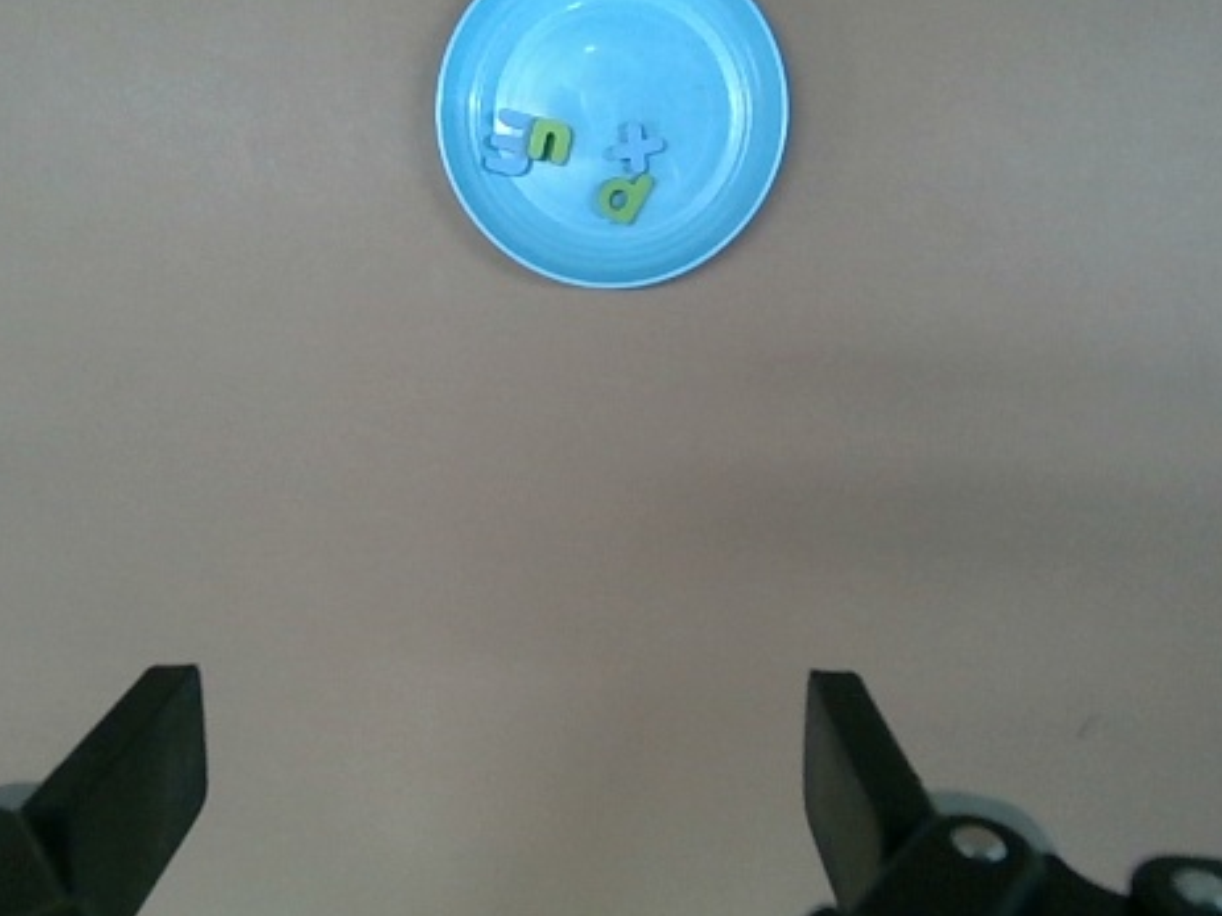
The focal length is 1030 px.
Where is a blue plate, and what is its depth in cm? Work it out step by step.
Pixel: (616, 85)
Edges: (436, 109), (787, 109)
Size in the image = 787 - 436 = 351 px
True size: about 19.9 cm
Distance = focal length * true size / size in the image = 1030 * 19.9 / 351 = 58.4 cm
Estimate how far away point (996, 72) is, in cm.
59.4
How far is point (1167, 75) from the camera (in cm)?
59.3
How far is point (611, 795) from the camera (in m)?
0.650
